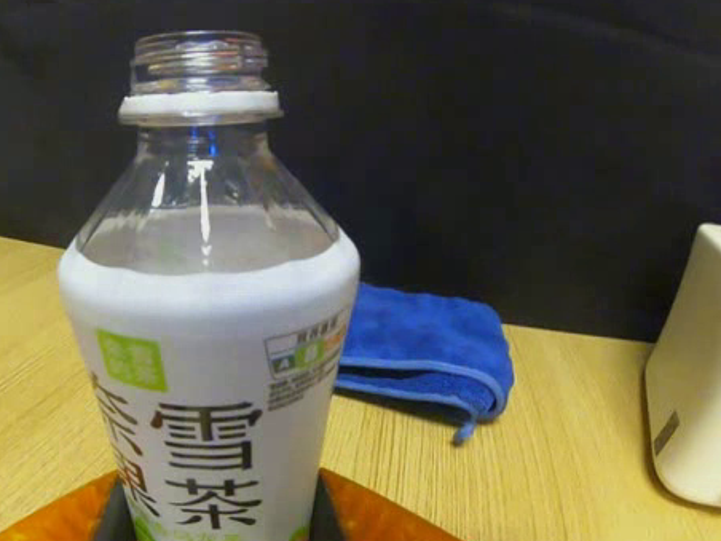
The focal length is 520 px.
Ranking the surface at 366,380 and the surface at 203,358 by depth, the farther comes out as the surface at 366,380.
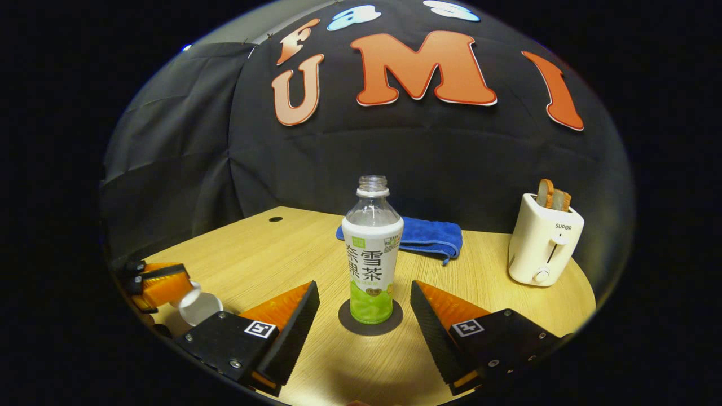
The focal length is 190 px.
Ranking the surface at 260,246 and the dark round coaster at 387,327 by depth, the farther comes out as the surface at 260,246.
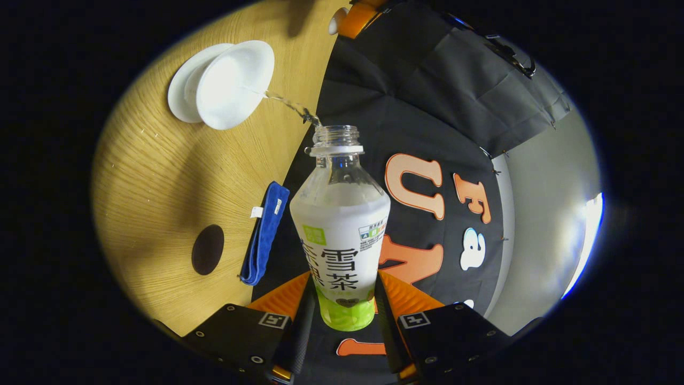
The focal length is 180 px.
Ranking the surface at 380,133 and the surface at 351,253 by depth, the farther comes out as the surface at 380,133.
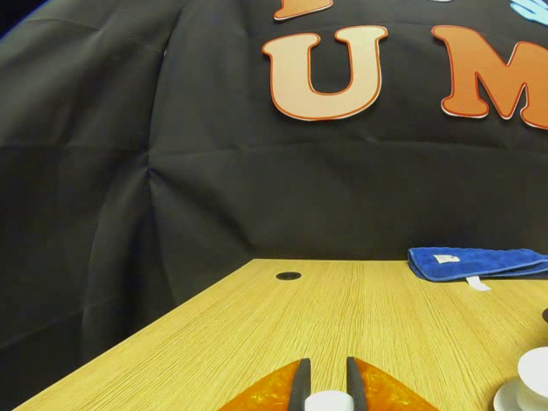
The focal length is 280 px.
Ranking the surface at 419,109 and the bench at 307,319 by depth, the farther comes out as the surface at 419,109.
